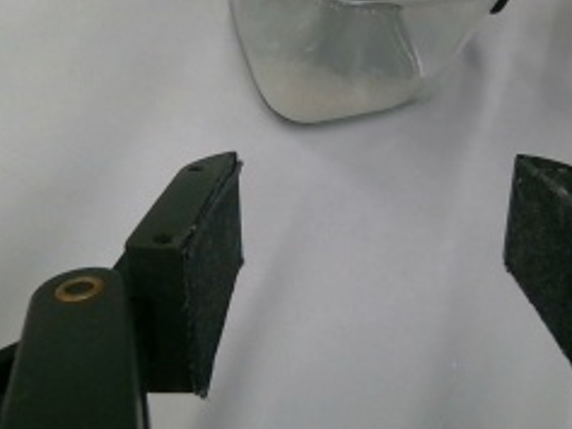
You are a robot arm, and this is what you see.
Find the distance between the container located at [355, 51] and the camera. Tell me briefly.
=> Roughly 20.8 cm.
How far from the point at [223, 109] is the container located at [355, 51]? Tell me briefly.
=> Best guess: 6.1 cm.
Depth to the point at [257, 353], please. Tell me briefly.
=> About 16.2 cm.
